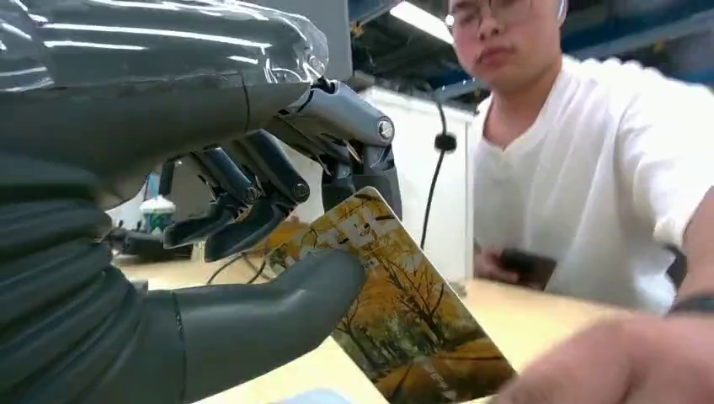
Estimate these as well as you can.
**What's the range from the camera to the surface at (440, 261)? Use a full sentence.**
The distance between the lens and the surface at (440, 261) is 19.8 inches.

